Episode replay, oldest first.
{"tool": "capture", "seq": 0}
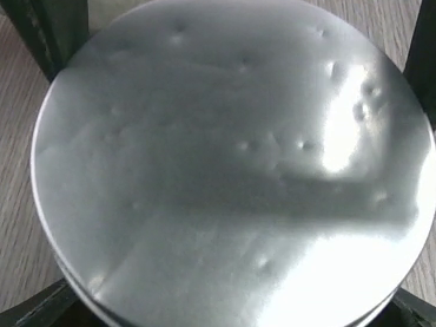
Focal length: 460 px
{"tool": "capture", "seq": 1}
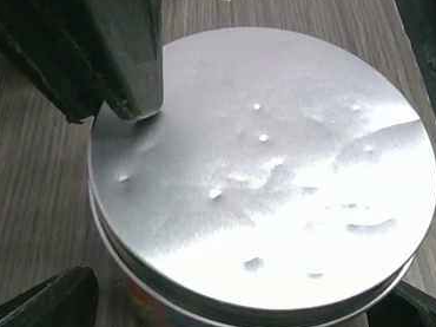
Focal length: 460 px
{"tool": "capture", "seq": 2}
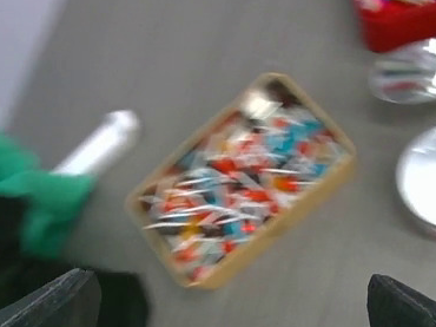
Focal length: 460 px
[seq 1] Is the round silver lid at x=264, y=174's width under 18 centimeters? Yes.
